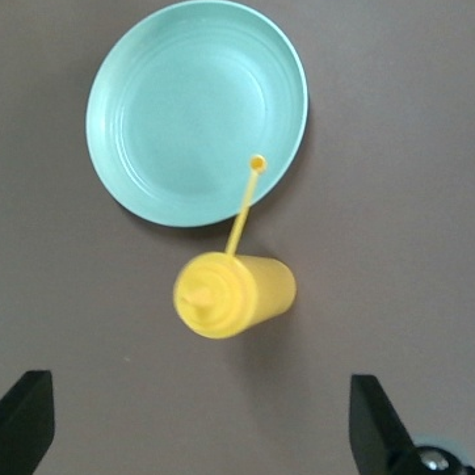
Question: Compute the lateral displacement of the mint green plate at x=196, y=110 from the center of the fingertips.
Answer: 24 millimeters left.

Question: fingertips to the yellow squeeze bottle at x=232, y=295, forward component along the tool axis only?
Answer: 107 millimeters.

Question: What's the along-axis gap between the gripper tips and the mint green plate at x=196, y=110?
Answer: 299 millimeters.

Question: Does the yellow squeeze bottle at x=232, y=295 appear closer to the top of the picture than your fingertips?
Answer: Yes.

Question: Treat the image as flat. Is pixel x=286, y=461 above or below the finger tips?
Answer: Below.

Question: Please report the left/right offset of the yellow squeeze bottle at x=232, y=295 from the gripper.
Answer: 8 millimeters right.

